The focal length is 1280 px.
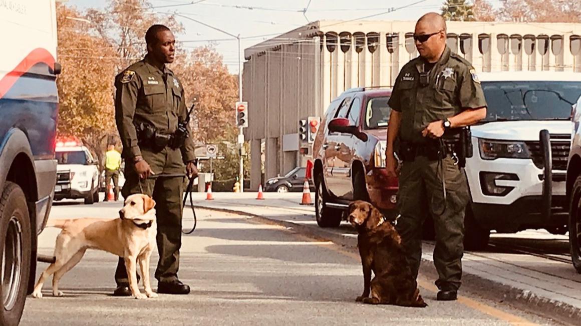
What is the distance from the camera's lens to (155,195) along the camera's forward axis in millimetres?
10078

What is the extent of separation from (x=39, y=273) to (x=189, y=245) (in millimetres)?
4091

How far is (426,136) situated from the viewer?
30.1 feet

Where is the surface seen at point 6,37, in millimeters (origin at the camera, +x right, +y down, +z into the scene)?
(-1526, -673, 6895)

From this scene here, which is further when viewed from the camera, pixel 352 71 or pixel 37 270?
pixel 352 71

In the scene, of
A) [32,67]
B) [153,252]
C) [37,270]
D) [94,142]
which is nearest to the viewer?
[32,67]

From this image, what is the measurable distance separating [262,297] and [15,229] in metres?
2.79

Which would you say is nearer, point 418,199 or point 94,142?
point 418,199

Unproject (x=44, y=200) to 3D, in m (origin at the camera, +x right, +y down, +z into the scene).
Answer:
(-1.61, 0.25, 8.41)

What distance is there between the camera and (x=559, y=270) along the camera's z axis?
11344 millimetres

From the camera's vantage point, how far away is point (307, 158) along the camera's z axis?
63.5 meters

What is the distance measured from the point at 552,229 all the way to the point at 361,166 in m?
2.94

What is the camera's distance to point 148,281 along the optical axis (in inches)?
378

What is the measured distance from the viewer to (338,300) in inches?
379

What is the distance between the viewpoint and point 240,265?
42.1ft

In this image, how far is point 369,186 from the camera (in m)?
15.5

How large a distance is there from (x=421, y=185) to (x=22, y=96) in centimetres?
329

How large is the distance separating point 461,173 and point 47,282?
3825 millimetres

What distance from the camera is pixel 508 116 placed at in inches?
544

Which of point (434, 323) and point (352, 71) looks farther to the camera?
point (352, 71)

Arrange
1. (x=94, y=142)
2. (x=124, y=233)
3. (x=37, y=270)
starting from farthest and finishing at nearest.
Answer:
(x=94, y=142) > (x=37, y=270) > (x=124, y=233)

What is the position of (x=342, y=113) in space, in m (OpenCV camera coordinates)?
(0.71, -0.68, 17.66)

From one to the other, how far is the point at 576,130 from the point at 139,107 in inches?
149
